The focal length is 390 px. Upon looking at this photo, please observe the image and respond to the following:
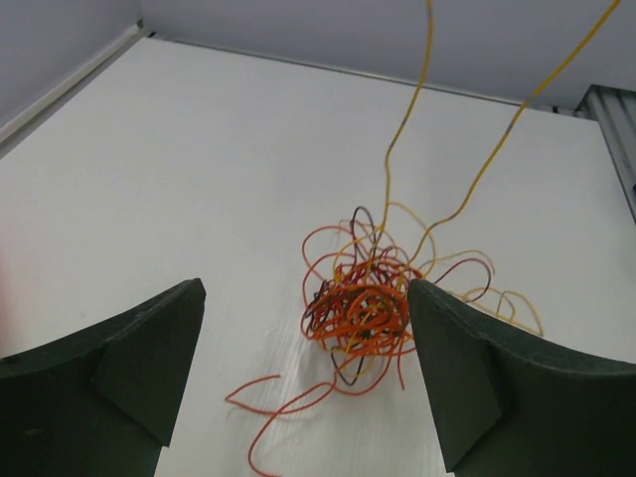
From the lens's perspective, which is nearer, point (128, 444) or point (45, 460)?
point (45, 460)

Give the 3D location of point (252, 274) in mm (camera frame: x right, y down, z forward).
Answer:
(-62, 28, 354)

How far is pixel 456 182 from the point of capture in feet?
1.488

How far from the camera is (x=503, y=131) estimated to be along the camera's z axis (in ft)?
1.723

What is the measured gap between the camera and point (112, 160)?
17.12 inches

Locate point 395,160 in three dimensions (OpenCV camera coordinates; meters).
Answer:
(0.090, -0.101, 0.471)

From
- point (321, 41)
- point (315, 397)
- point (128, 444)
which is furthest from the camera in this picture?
point (321, 41)

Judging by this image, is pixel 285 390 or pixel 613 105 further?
pixel 613 105

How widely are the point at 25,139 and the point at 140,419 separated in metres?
0.488

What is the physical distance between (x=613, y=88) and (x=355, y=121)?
43.0 centimetres

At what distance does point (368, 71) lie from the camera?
2.106 ft

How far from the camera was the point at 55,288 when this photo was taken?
331 millimetres

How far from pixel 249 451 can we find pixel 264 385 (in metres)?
0.046

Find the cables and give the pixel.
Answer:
(364,303)

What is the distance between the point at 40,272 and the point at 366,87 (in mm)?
466

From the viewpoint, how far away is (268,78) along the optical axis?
0.568 m

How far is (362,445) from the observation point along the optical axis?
272 millimetres

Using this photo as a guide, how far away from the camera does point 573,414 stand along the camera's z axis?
0.054 metres
